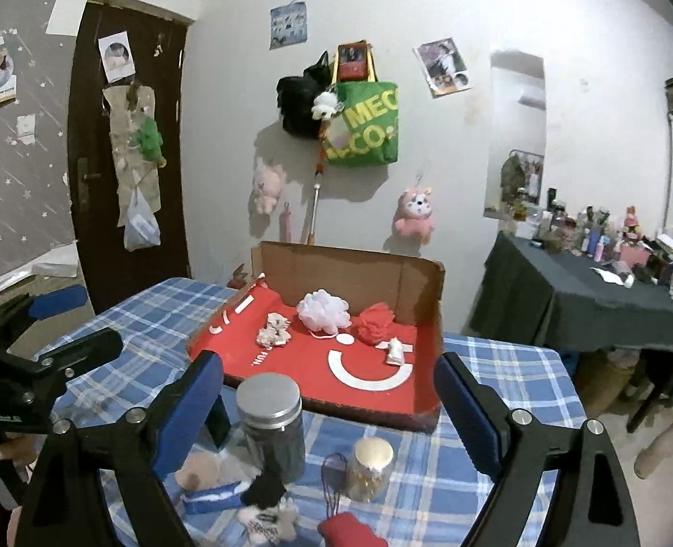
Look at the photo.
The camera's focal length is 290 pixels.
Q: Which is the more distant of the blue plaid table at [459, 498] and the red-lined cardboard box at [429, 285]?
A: The red-lined cardboard box.
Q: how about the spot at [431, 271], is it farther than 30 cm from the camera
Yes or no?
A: Yes.
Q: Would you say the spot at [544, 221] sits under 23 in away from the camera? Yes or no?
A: No.
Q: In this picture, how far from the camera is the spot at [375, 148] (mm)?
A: 1109 mm.
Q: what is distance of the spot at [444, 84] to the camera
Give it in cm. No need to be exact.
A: 108 cm.
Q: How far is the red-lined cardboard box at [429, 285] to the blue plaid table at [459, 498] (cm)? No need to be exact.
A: 36 cm.
